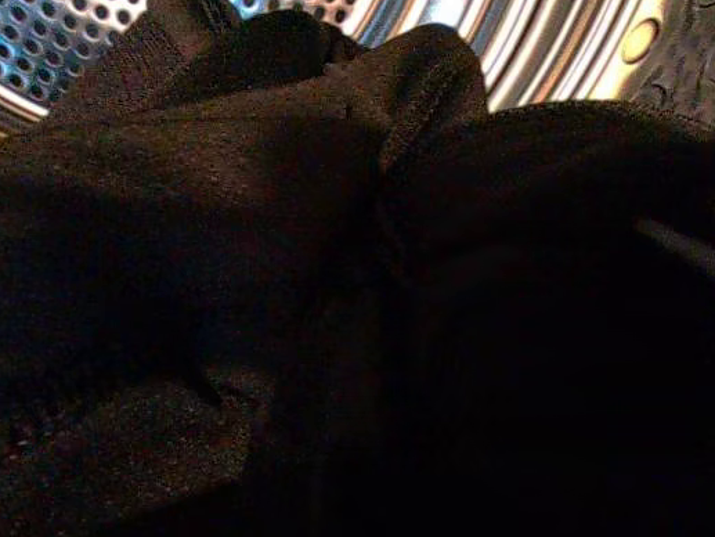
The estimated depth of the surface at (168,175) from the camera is 64 mm.
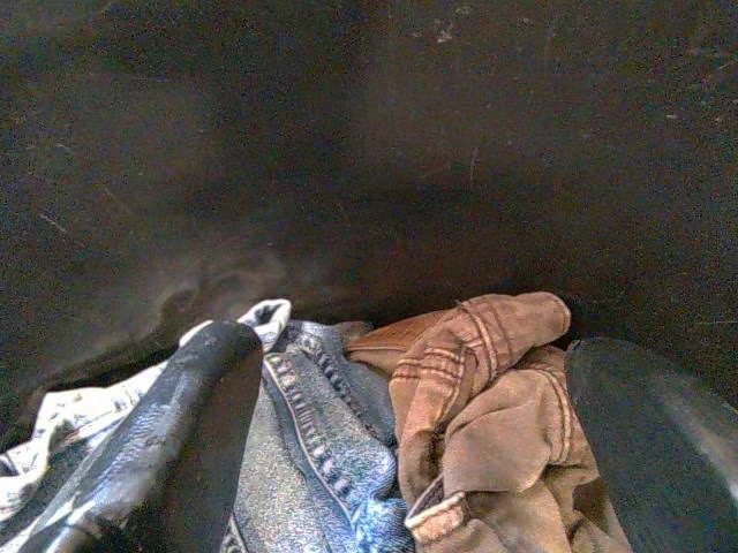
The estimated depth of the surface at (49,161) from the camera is 134 mm.
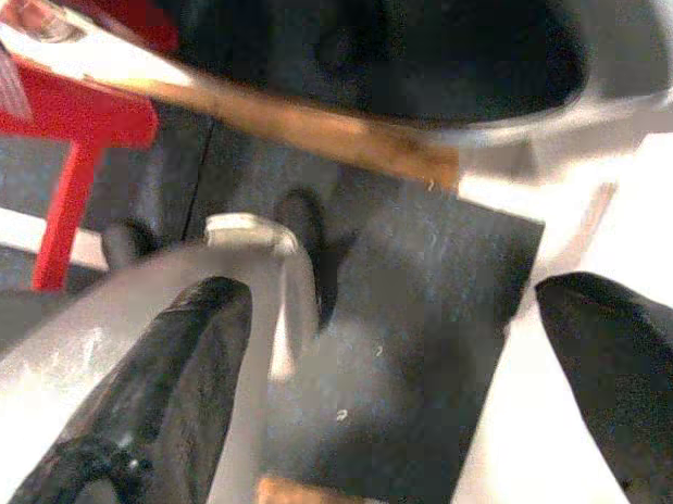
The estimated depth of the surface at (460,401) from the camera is 624 mm.
